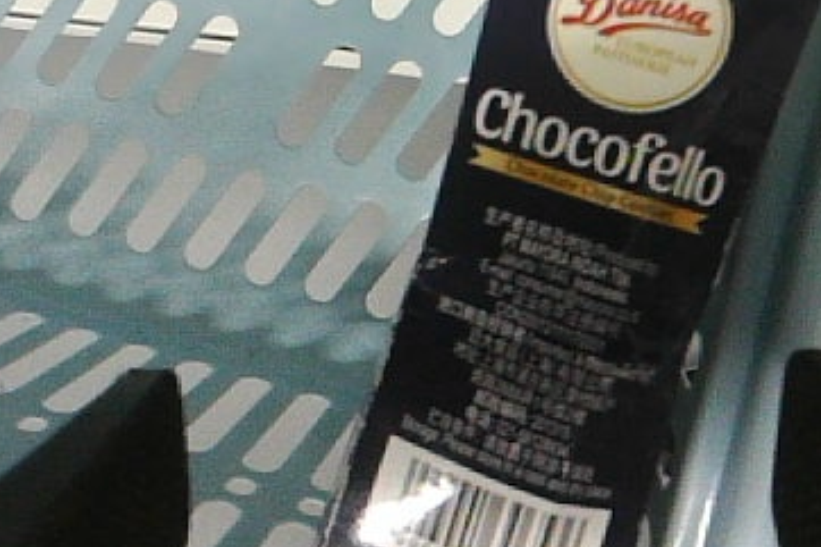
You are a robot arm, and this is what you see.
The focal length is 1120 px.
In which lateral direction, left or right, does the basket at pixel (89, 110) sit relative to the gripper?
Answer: From what I can see, left.
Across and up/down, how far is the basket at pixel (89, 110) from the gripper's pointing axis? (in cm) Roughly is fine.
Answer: It's 11 centimeters left and 3 centimeters down in the gripper's frame.
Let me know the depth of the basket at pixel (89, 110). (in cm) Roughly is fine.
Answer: Roughly 32 centimeters from the viewpoint.
